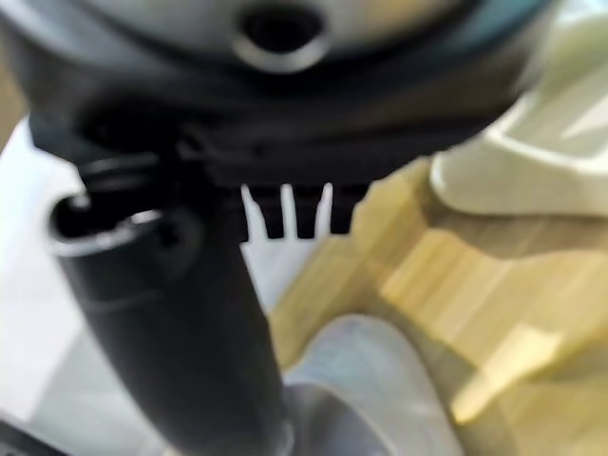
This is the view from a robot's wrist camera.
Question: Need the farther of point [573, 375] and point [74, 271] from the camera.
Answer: point [573, 375]

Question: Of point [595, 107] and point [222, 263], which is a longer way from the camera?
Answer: point [595, 107]

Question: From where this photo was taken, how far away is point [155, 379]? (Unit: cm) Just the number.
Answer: 7.0

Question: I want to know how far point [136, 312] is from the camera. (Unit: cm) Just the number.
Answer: 6.0

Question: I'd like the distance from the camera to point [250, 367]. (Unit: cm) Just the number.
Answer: 8.1

